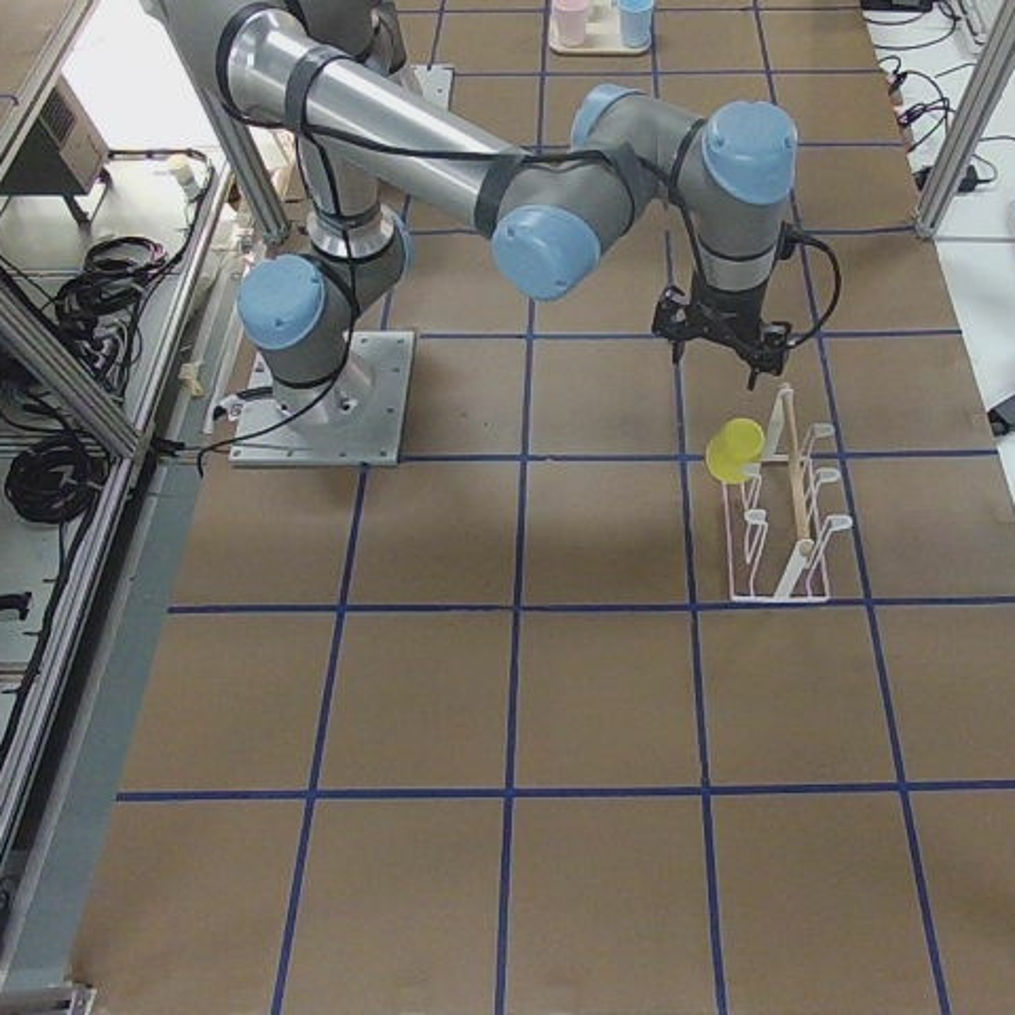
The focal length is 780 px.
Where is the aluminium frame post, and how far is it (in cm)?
(954, 165), 127.3 cm
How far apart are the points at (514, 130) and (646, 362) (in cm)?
64.6
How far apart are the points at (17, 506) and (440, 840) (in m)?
1.578
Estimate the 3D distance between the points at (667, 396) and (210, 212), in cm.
191.0
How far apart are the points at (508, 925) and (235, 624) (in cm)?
52.6
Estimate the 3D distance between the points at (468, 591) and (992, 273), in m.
1.138
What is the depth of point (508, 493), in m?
1.149
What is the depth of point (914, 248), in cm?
139.2
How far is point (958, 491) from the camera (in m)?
1.147
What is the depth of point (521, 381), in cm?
125.2
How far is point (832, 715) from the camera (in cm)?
98.8
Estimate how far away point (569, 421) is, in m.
1.215
